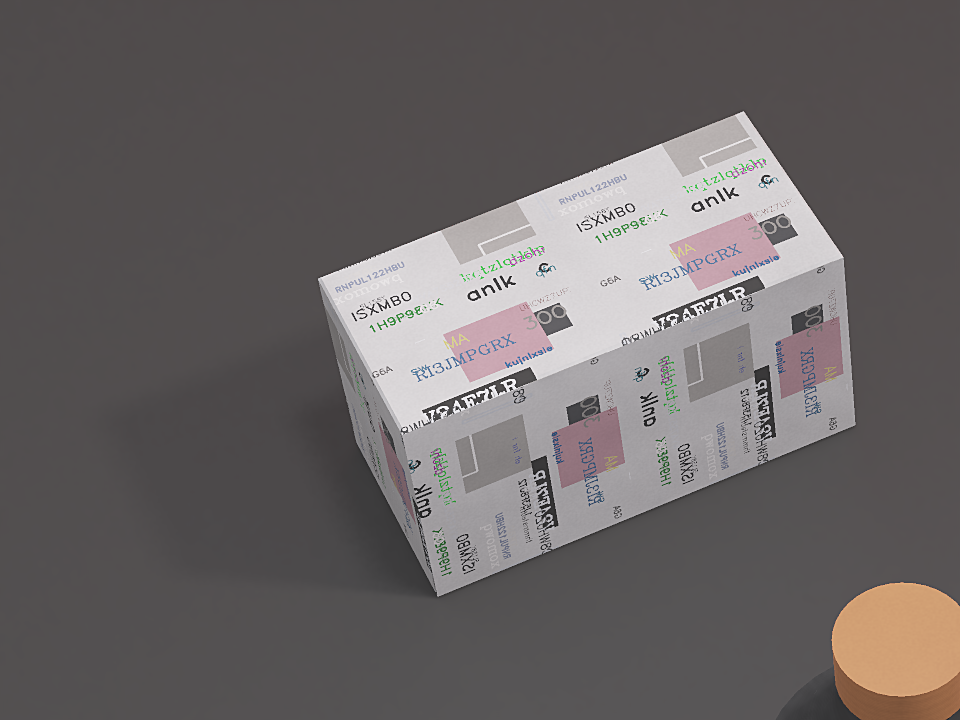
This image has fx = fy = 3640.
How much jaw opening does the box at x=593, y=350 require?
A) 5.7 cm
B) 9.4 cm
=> B
